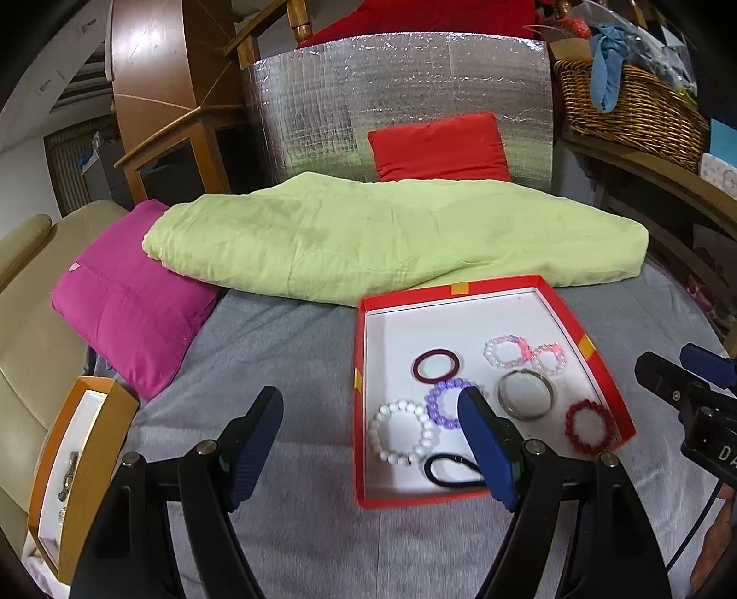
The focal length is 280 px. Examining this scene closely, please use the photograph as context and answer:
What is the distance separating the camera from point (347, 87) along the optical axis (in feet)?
2.192

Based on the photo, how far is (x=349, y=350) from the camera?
35.2 cm

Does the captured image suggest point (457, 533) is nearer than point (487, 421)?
No

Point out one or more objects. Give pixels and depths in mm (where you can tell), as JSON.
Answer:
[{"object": "red cushion", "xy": [438, 146], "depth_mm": 710}, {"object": "maroon ring", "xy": [436, 366]}, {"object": "magenta pillow", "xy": [124, 295]}, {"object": "green folded blanket", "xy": [391, 236], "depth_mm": 394}, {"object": "shallow red box", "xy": [579, 330], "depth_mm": 267}, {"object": "wicker basket", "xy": [627, 102]}]

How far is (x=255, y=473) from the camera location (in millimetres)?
76

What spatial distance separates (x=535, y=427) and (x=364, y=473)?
0.166 metres

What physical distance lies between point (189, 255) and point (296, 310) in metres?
0.194

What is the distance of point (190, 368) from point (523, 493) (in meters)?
0.437

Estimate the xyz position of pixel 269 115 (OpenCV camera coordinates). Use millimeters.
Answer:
(-330, -670, 727)

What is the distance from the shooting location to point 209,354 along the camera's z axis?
1.246 ft

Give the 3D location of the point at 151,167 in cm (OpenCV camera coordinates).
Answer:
(-73.4, -50.4, 64.5)

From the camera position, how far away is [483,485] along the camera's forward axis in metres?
0.192

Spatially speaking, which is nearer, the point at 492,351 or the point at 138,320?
the point at 492,351

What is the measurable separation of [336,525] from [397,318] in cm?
26.4

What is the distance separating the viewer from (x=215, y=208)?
414 mm

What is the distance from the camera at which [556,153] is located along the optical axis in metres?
0.717

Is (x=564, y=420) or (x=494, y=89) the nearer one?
(x=564, y=420)

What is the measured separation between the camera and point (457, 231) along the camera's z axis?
38.8cm
